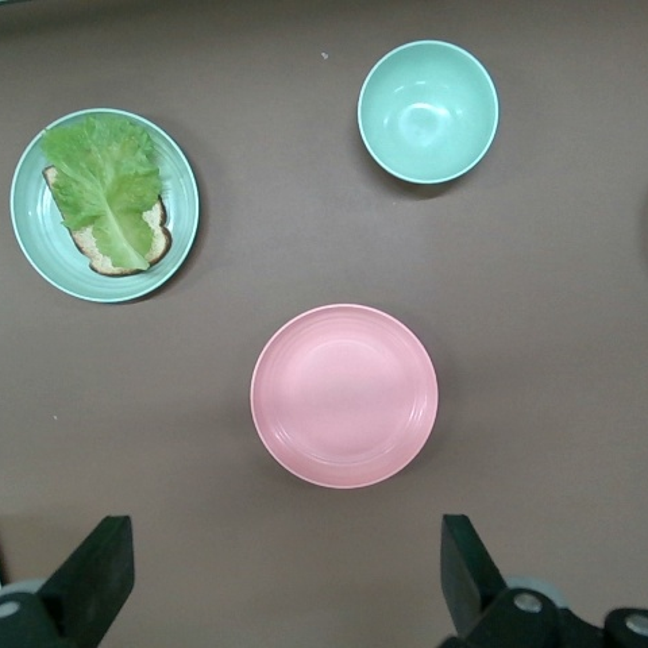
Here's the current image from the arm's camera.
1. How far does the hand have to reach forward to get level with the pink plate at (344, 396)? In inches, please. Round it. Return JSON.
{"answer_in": 16}
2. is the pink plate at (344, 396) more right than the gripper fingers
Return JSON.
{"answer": true}
